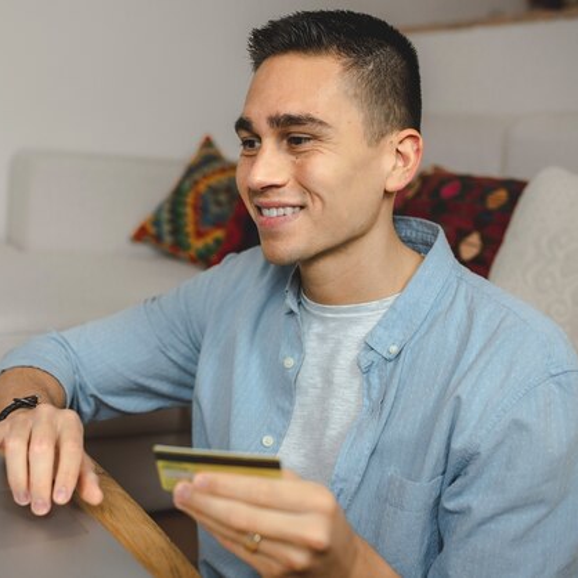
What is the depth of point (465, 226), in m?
1.952
